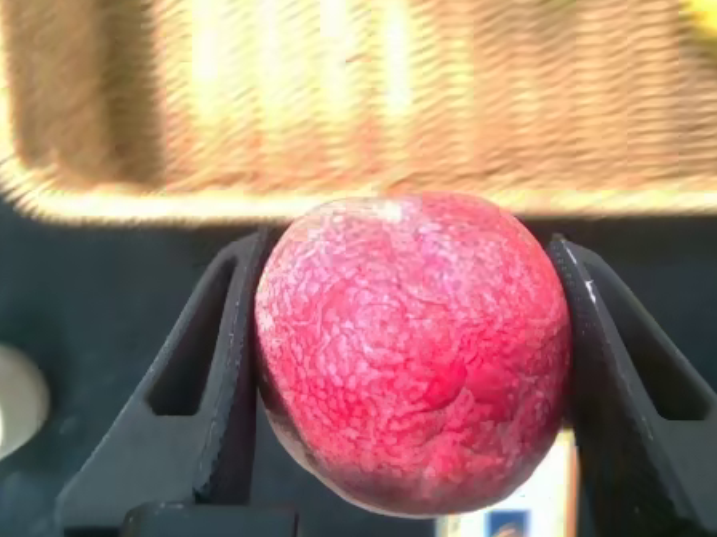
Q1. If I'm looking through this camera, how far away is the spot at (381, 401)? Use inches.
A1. approximately 3.3 in

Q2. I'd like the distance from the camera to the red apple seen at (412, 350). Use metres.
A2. approximately 0.083 m

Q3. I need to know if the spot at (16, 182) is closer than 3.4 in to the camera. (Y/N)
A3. N

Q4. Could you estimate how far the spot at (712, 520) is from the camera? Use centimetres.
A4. approximately 6.7 cm

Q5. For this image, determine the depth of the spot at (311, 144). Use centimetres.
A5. approximately 23.8 cm

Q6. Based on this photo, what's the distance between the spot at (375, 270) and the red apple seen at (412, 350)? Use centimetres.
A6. approximately 1.5 cm

